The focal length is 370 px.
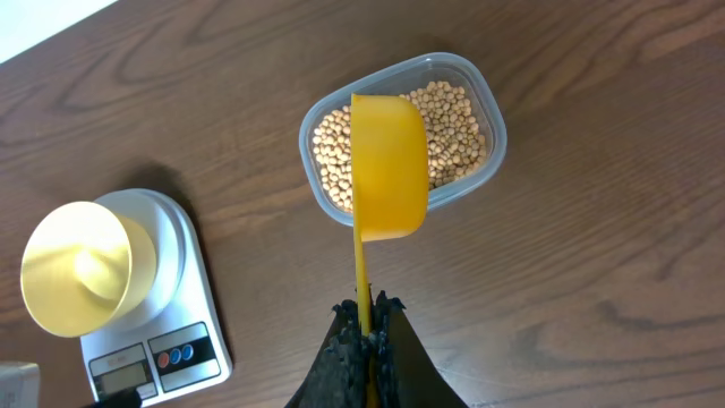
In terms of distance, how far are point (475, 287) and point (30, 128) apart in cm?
57.3

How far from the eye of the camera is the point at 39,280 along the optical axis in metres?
0.340

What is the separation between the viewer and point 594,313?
31.1cm

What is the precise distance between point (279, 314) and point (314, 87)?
9.41 inches

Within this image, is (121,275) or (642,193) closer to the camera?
(642,193)

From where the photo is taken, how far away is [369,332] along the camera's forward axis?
0.082 m

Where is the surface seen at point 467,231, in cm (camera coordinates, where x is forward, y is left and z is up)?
(34.2, -10.1, -2.8)

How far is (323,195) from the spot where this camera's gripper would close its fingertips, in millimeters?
212

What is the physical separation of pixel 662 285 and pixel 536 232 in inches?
4.15

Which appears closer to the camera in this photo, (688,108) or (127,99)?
(688,108)

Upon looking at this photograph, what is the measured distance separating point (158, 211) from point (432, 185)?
270 millimetres

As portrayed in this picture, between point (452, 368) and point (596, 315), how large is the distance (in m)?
0.131

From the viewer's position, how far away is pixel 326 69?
1.301 feet

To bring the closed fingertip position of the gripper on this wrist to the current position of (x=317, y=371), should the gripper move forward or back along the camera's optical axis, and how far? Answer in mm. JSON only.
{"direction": "back", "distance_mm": 28}

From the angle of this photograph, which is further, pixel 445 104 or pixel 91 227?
pixel 91 227

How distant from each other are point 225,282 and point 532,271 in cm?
30.0

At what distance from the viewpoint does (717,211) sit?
30.4 centimetres

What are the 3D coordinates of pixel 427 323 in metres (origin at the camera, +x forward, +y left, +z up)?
(0.337, -0.063, -0.112)

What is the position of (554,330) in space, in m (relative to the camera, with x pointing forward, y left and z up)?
(0.315, -0.169, -0.111)

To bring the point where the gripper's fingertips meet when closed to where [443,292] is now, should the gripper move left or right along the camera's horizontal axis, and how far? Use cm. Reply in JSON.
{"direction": "right", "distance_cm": 7.8}

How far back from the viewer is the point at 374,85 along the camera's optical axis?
1.017 ft

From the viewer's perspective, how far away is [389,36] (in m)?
0.388

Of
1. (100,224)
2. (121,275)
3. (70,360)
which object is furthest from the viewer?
(70,360)

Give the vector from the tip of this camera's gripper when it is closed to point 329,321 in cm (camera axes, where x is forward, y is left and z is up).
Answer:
(26.1, 2.9, -8.1)

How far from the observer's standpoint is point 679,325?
0.975ft

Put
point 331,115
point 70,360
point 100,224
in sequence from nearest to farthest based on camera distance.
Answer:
point 331,115 → point 100,224 → point 70,360

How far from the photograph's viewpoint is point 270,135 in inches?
15.68
